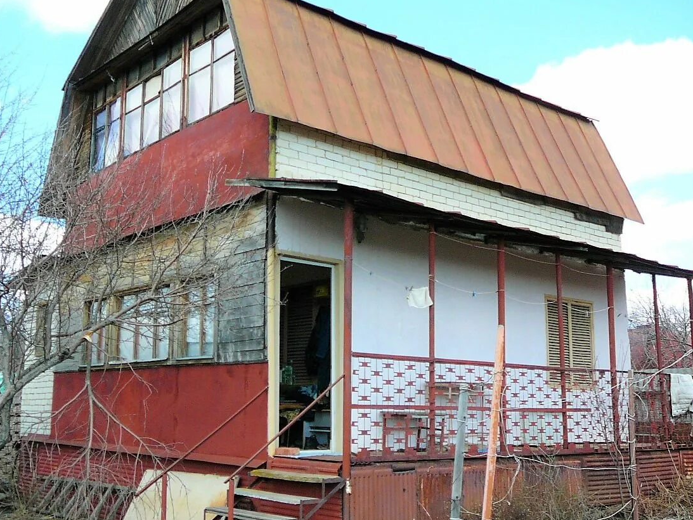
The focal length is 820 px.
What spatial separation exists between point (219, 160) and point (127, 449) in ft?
13.3

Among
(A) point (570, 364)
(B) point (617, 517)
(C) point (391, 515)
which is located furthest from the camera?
(A) point (570, 364)

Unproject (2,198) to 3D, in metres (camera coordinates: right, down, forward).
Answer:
(-3.90, -0.70, 9.21)

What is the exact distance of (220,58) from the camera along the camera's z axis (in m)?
11.6

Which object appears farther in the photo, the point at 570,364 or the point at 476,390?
the point at 570,364

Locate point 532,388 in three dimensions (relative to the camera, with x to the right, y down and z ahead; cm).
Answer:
(258, 178, 1148)

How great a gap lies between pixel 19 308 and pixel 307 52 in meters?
4.96

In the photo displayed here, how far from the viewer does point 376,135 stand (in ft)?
36.4

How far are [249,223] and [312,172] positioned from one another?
1.09 m

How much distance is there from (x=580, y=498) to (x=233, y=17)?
24.6 feet

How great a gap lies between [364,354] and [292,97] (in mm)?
3462

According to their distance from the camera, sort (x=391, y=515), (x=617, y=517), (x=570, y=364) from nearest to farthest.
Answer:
(x=391, y=515)
(x=617, y=517)
(x=570, y=364)

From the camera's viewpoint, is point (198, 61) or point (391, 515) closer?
point (391, 515)

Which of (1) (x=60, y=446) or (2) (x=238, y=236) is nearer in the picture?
(2) (x=238, y=236)

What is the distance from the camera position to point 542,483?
10.3 m

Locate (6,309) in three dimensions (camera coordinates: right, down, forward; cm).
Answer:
(-376, 55, 901)

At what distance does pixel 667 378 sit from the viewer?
42.1 ft

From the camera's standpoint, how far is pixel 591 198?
1450 centimetres

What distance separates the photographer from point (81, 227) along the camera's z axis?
32.4 feet

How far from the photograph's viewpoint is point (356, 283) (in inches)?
410

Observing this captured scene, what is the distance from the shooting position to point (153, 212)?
37.2 ft

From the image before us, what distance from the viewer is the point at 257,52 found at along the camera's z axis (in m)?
10.3

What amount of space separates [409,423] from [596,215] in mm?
7275
